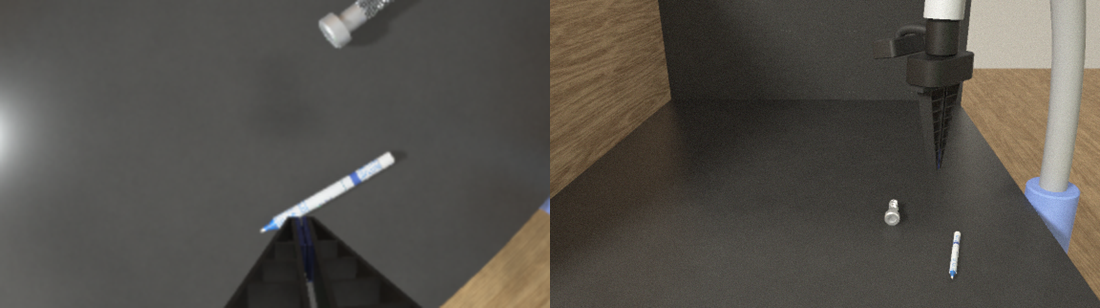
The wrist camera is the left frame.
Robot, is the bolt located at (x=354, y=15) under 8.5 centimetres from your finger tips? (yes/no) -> No.
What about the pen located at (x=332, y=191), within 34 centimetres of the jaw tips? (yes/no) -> Yes.
